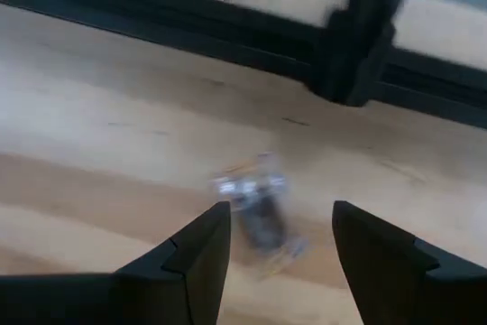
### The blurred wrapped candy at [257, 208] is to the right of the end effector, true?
No

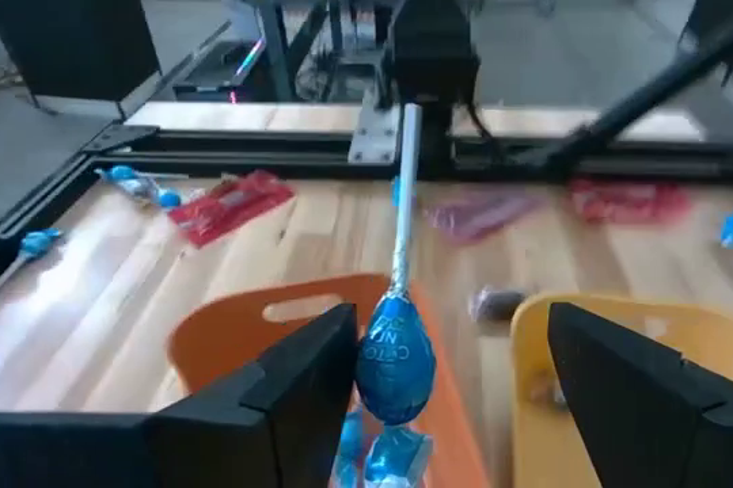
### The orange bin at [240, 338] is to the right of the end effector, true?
No

